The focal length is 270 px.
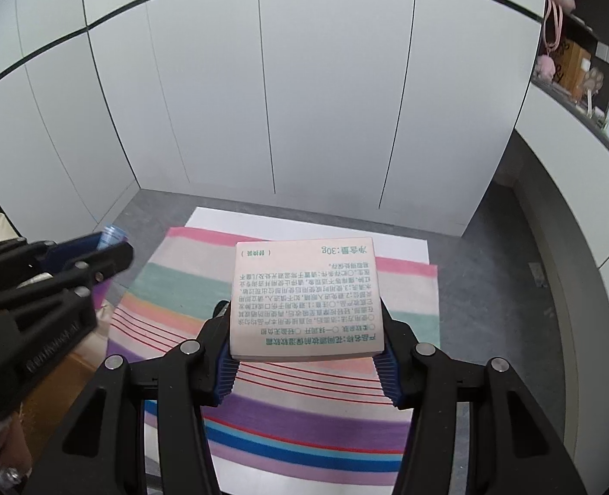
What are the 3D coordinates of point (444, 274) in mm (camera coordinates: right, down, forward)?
(587, 122, 1012)

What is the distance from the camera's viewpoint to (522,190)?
1.266 m

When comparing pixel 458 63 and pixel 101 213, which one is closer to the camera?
pixel 458 63

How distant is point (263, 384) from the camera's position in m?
0.373

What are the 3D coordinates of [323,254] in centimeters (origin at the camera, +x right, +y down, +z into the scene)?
(0.7, 0.3, 9.3)

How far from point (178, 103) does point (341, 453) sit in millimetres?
1224

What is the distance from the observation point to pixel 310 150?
976 mm

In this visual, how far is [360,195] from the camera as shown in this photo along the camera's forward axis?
1.093m

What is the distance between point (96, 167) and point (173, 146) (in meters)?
0.456

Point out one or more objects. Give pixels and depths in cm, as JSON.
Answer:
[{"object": "striped cloth", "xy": [165, 298], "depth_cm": 46.1}, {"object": "beige carton", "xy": [306, 298], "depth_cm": 8.8}, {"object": "blue bottle", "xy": [111, 235], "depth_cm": 14.0}, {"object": "white sheet", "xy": [407, 246], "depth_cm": 53.7}]

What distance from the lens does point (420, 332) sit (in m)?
0.419

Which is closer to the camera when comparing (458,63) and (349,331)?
(349,331)

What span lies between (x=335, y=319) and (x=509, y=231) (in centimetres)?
154.7

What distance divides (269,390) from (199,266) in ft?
0.911

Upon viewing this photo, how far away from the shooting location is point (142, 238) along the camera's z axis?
1.153 m

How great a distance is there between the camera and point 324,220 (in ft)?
3.987

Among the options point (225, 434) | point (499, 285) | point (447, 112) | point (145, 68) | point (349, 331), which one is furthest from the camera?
point (499, 285)

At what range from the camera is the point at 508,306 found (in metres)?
0.889
